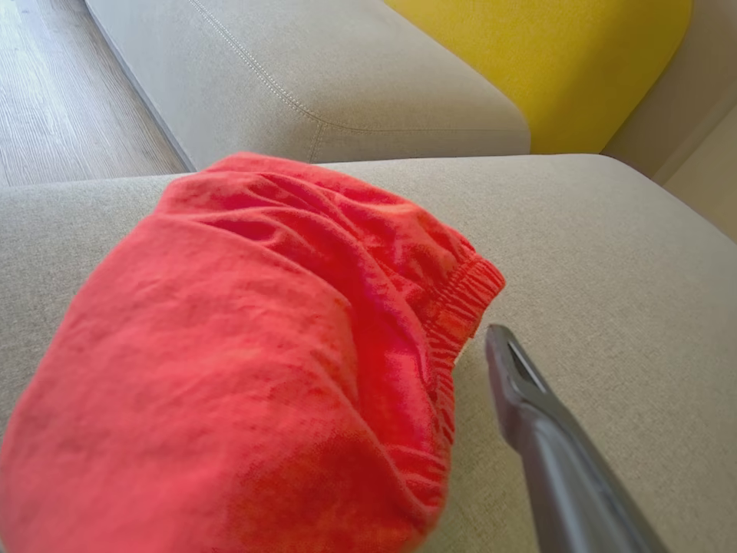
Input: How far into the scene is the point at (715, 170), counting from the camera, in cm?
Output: around 93.0 cm
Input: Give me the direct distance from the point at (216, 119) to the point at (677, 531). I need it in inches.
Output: around 26.3 in
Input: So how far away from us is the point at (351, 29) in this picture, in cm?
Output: around 61.5 cm
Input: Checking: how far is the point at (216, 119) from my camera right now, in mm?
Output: around 583 mm
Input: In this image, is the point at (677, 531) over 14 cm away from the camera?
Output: yes
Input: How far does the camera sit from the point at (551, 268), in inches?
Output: around 12.3 in
